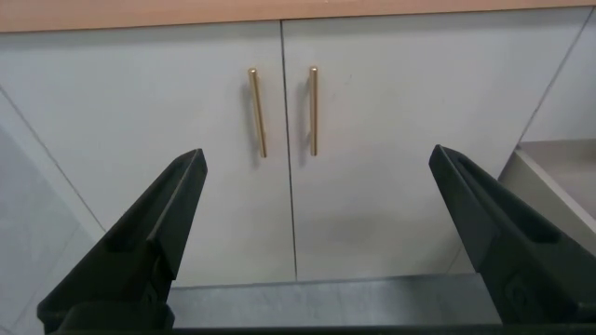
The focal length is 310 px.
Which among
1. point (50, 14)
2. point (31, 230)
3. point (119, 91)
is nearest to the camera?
point (50, 14)

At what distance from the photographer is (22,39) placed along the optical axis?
36.4cm

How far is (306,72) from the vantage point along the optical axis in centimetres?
39.8

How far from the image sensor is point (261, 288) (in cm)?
88.4

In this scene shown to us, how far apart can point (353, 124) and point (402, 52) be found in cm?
11.9

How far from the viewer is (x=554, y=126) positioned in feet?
1.566

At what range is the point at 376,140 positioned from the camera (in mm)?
480

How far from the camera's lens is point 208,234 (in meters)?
0.628

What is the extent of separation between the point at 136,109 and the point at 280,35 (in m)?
0.229

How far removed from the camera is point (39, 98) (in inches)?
16.33

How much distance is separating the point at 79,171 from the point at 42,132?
3.21 inches

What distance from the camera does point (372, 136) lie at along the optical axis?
473 mm

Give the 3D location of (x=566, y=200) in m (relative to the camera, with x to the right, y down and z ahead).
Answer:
(0.449, 0.050, 0.499)

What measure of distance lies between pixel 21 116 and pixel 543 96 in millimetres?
758

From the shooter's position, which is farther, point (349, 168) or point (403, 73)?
point (349, 168)

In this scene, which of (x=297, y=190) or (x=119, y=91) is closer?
(x=119, y=91)

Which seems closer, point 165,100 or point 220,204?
point 165,100

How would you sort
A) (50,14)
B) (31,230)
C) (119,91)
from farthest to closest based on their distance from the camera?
(31,230), (119,91), (50,14)

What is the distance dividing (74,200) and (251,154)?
0.350 metres

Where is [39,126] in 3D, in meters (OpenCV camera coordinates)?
(-0.383, -0.066, 0.447)

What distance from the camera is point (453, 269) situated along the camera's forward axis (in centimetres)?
77.3

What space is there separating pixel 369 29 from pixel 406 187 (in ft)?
0.986

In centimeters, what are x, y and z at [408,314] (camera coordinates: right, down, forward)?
(30.4, 39.5, 82.2)
